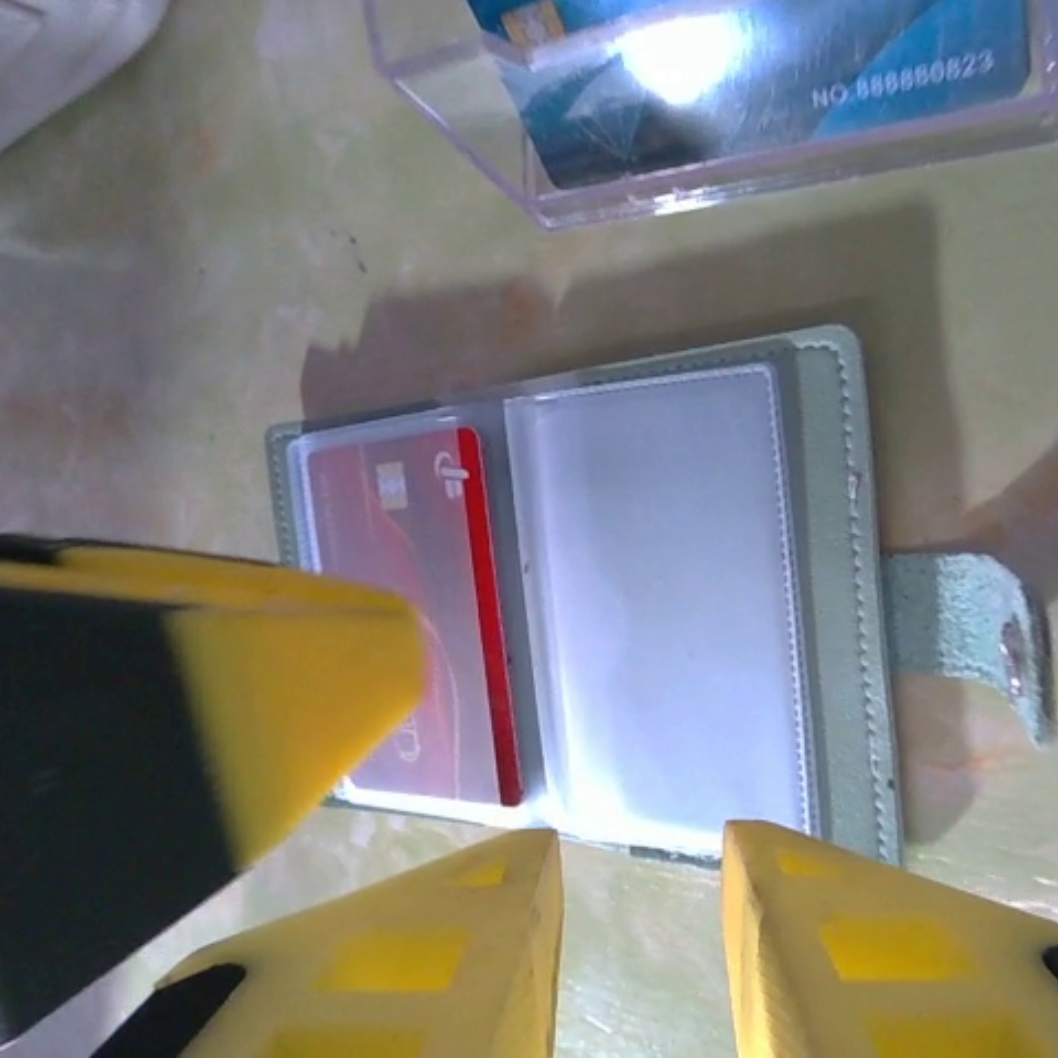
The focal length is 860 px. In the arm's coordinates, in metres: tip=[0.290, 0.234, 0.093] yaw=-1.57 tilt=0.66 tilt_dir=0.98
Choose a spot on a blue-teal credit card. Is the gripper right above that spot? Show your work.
Blue-teal credit card: pixel (627, 87)
Spot straight below the gripper: (854, 701)
Gap right in the picture ~ -0.033 m
Gap up in the picture ~ 0.108 m
Picture right, in the arm's axes = (cos(yaw), sin(yaw)) = (cos(-1.57), sin(-1.57)) = (0.001, -1.000)
Picture up, in the arm's axes = (-sin(yaw), cos(yaw)) = (1.000, 0.001)
Move = gap right * picture right + gap up * picture up = -0.033 * (0.001, -1.000) + 0.108 * (1.000, 0.001) = (0.108, 0.033) m
Target = tip + move = (0.290, 0.234) + (0.108, 0.033) = (0.398, 0.267) m
Length of the move = sqrt(0.108**2 + 0.033**2) = 0.113 m
Lined up (within 0.02 m)? 0.113 >= 0.02, so no
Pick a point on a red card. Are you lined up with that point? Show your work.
Red card: pixel (402, 523)
Spot straight below the gripper: (854, 701)
Gap right in the picture ~ -0.103 m
Gap up in the picture ~ 0.030 m
Picture right, in the arm's axes = (cos(yaw), sin(yaw)) = (cos(-1.57), sin(-1.57)) = (0.001, -1.000)
Picture up, in the arm's axes = (-sin(yaw), cos(yaw)) = (1.000, 0.001)
Move = gap right * picture right + gap up * picture up = -0.103 * (0.001, -1.000) + 0.030 * (1.000, 0.001) = (0.030, 0.103) m
Target = tip + move = (0.290, 0.234) + (0.030, 0.103) = (0.320, 0.337) m
Length of the move = sqrt(0.030**2 + 0.103**2) = 0.107 m
Lined up (within 0.02 m)? 0.107 >= 0.02, so no
